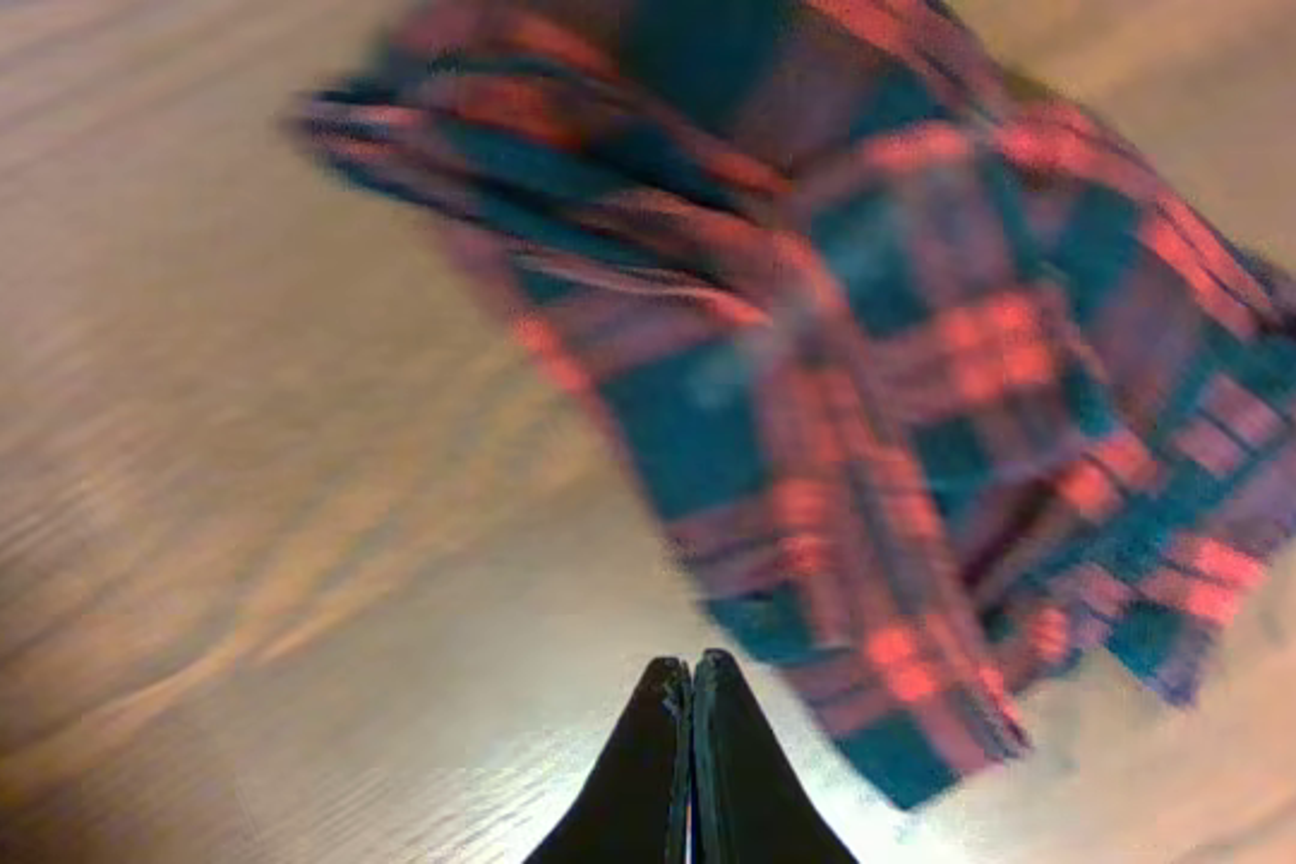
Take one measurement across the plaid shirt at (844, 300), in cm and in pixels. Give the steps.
Physical size ≈ 17.5 cm
Opposite edges: (649, 503), (1036, 102)
Size in the image = √((1036 − 649)² + (503 − 102)²) = 557 px
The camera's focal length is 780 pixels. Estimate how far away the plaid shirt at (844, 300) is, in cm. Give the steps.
Depth = focal length × physical size ÷ size in the image = 780 × 17.5 ÷ 557 = 24.5 cm
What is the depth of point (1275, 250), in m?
0.281
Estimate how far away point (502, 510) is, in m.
0.277
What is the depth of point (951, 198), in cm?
23.8
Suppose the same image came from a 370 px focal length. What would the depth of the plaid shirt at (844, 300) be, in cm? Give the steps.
Depth = focal length × physical size ÷ size in the image = 370 × 17.5 ÷ 557 = 11.6 cm
